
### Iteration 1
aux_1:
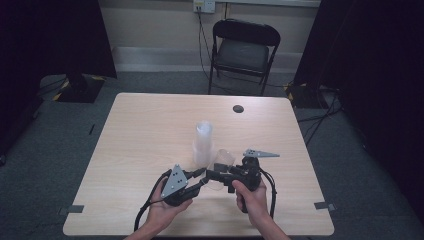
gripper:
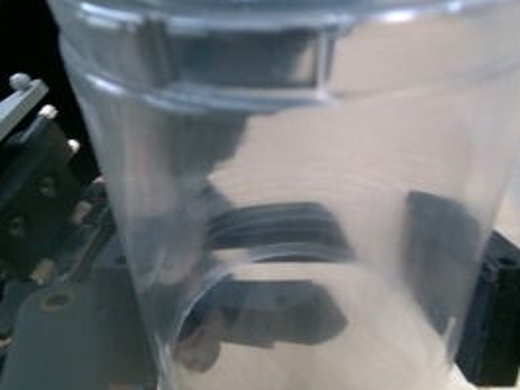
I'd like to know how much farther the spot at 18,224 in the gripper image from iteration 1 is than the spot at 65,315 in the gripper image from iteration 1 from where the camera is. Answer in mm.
By about 81 mm.
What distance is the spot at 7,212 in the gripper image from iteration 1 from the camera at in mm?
It's 136 mm away.

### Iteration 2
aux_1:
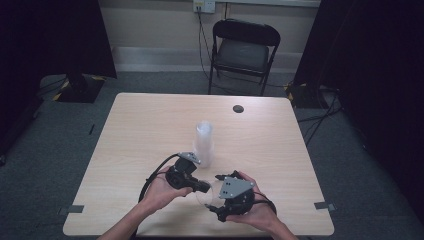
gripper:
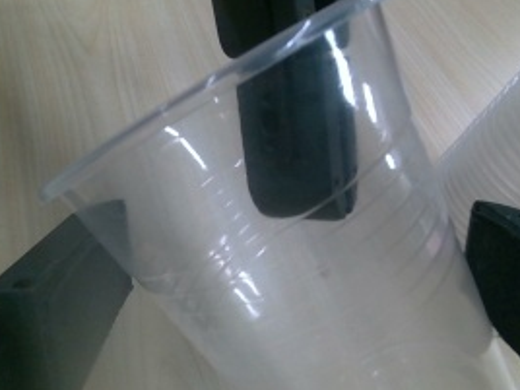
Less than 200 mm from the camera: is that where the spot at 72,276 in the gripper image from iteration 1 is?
Yep
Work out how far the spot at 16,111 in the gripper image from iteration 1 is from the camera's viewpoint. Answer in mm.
Roughly 136 mm from the viewpoint.
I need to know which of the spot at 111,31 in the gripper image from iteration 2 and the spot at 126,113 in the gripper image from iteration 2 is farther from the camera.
The spot at 111,31 in the gripper image from iteration 2 lies farther out.
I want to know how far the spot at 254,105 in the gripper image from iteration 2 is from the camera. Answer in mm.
Maybe 94 mm.
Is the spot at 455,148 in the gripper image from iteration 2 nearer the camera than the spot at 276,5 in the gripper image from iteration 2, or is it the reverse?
The spot at 276,5 in the gripper image from iteration 2 is in front.
